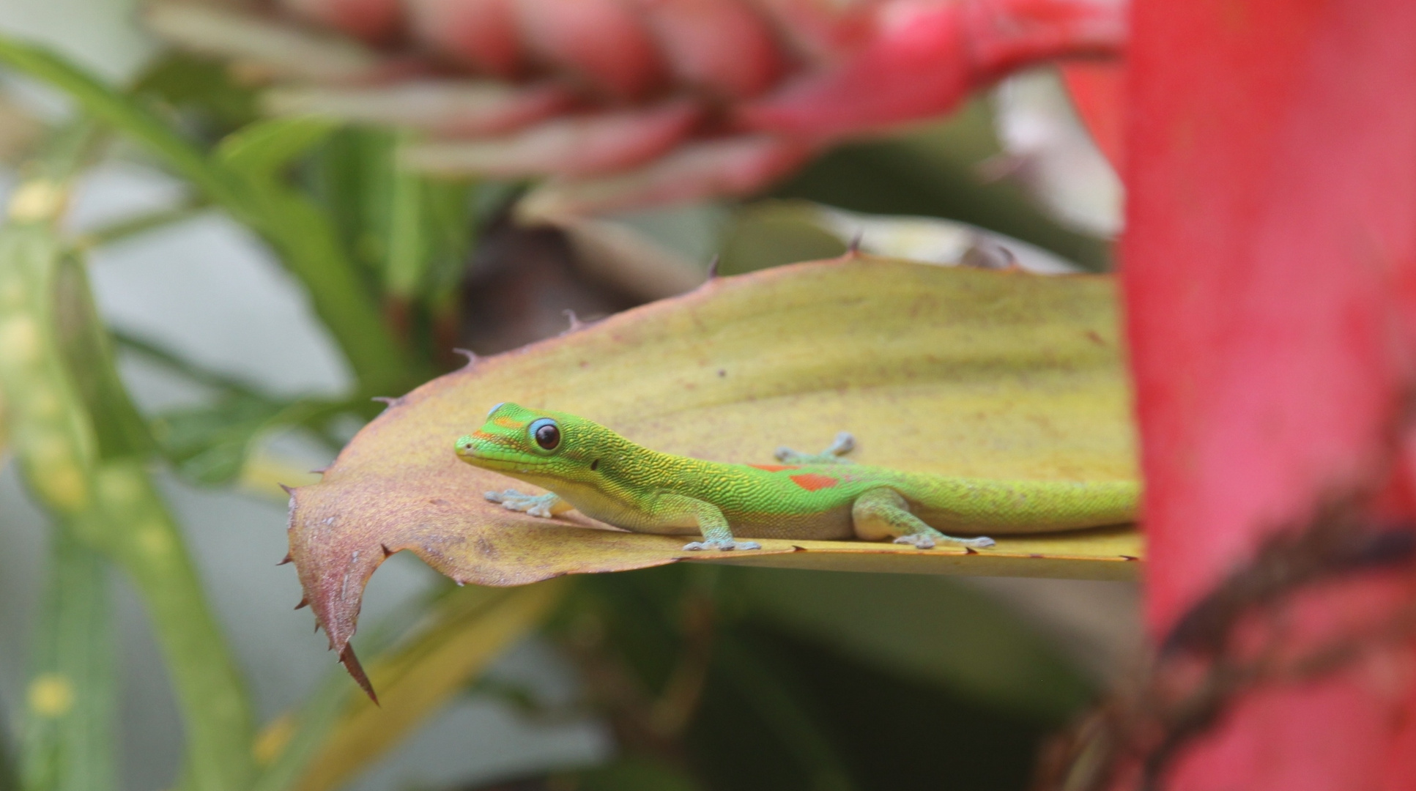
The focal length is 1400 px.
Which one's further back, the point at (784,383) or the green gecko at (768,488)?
green gecko at (768,488)
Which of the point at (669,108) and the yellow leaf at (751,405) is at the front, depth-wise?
yellow leaf at (751,405)
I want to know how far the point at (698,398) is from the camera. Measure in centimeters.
11.3
